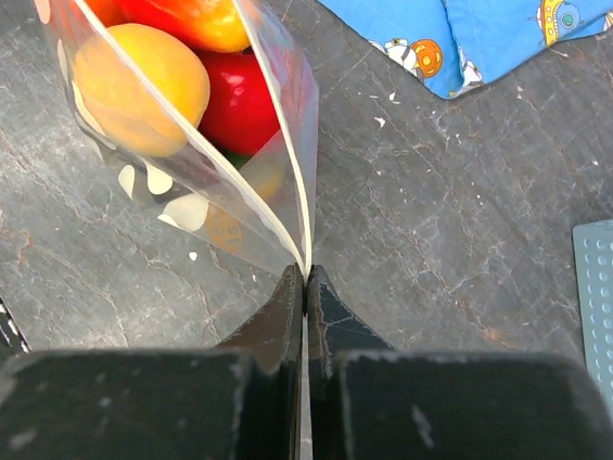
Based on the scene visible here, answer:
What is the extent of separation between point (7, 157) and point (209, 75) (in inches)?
8.29

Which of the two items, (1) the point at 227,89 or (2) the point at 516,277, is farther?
(2) the point at 516,277

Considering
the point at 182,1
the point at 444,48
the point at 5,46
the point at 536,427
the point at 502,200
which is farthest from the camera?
the point at 502,200

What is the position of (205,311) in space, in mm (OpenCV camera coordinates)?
(-86, 70, 365)

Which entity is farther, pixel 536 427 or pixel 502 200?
pixel 502 200

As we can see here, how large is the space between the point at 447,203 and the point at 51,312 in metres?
0.355

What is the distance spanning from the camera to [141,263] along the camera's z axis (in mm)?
355

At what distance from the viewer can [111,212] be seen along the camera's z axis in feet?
1.142

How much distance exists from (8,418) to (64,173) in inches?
14.14

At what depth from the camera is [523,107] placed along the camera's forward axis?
1.310 ft

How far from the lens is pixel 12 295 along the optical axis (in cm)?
34.1

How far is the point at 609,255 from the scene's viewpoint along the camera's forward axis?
1.212ft

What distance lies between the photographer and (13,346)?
0.342 meters

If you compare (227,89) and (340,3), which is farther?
(340,3)

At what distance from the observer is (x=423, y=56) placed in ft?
1.231

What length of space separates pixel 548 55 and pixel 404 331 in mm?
299

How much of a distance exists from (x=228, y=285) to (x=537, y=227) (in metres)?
0.301

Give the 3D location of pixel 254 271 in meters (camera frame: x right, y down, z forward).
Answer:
(-0.045, 0.036, 0.370)

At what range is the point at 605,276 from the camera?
1.247ft

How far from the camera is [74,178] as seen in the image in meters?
0.342

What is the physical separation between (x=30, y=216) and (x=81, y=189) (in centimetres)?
4.5

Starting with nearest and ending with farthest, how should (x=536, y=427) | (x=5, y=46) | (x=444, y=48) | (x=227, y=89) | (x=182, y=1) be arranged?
(x=536, y=427), (x=182, y=1), (x=227, y=89), (x=5, y=46), (x=444, y=48)

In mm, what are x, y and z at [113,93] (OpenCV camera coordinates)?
(-81, -57, 178)
